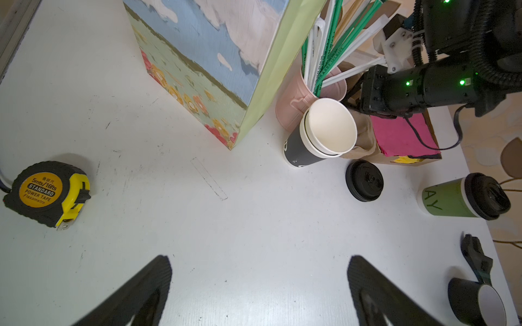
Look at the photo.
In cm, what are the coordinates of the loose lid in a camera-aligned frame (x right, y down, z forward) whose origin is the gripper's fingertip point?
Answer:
(22.8, -1.5, 30.4)
